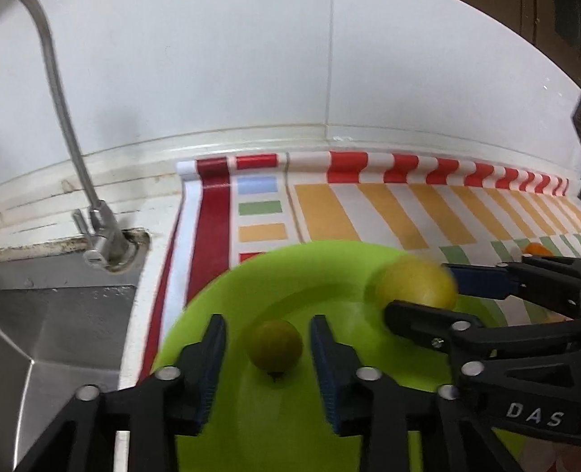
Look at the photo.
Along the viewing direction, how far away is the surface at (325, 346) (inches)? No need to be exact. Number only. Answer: 4
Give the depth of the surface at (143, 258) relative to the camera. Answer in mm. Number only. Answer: 220
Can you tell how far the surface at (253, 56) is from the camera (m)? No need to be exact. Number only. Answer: 0.22
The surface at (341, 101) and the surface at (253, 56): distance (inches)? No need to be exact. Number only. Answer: 4
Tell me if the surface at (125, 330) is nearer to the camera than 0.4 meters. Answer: yes
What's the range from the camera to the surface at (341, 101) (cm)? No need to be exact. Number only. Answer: 26
